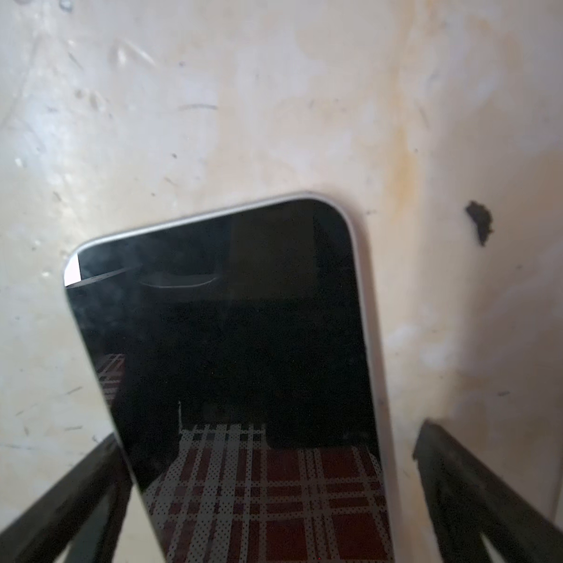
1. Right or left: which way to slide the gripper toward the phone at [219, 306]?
left
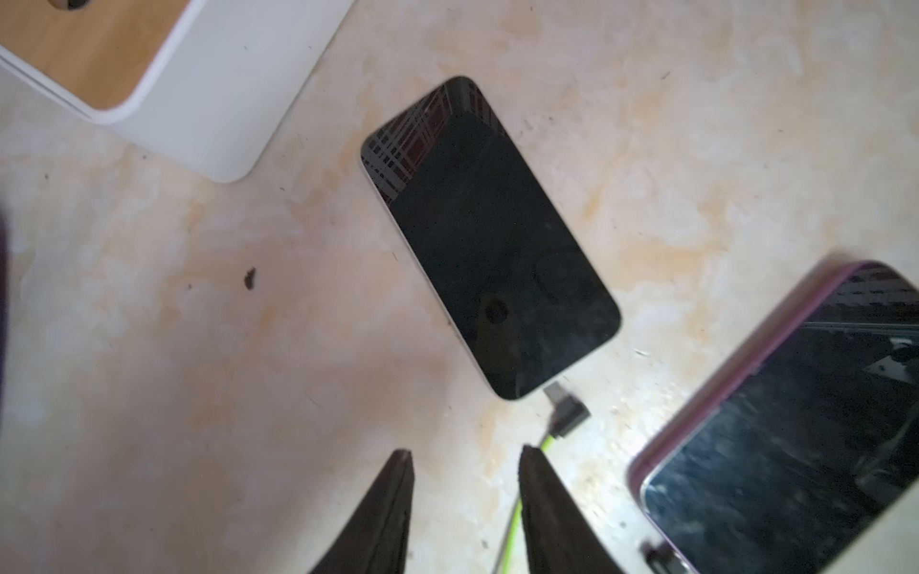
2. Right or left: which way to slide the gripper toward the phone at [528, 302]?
right
